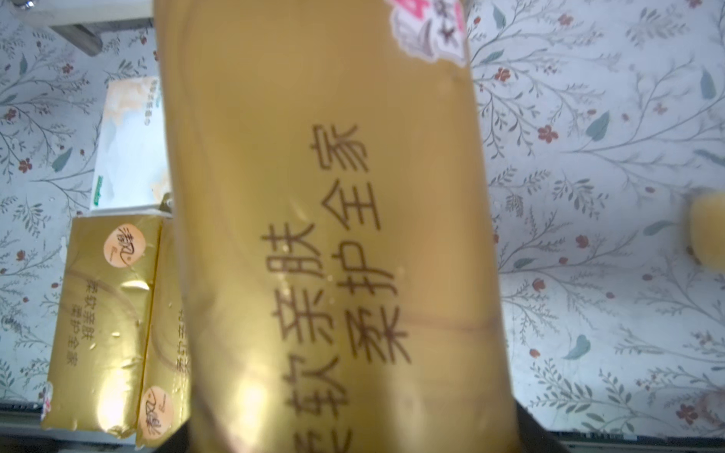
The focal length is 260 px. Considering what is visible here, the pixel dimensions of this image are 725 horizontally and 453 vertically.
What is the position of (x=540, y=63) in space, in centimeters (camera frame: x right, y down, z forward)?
(19.2, -16.4, 27.9)

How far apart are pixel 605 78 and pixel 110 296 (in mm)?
495

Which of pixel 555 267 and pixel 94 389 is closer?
pixel 94 389

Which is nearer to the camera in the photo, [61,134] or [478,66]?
[478,66]

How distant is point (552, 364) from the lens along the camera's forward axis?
0.237 m

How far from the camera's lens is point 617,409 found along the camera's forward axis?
228 millimetres

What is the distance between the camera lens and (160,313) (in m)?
0.198

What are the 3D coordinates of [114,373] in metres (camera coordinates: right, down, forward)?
(-0.186, 0.102, 0.192)

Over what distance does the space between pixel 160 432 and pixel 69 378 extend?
0.081 meters

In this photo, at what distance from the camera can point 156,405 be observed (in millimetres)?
186

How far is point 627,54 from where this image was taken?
272mm

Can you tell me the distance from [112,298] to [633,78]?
1.699 ft

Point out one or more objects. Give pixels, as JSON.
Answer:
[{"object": "gold pack", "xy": [320, 235]}]

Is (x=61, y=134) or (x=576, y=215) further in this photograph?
(x=61, y=134)

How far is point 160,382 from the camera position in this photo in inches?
7.39

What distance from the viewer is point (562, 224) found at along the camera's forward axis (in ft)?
0.833

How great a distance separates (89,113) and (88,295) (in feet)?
0.840

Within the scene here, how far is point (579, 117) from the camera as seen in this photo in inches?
10.51
